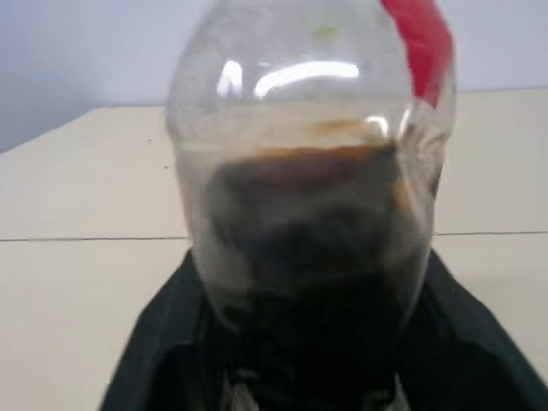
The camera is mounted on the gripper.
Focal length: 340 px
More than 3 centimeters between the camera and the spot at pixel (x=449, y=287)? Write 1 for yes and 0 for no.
1

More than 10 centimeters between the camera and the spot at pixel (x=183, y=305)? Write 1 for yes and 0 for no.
0

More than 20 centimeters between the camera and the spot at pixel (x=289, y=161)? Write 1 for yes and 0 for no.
0

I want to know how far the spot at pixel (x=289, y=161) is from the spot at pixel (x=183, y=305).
Approximately 4.5 centimeters

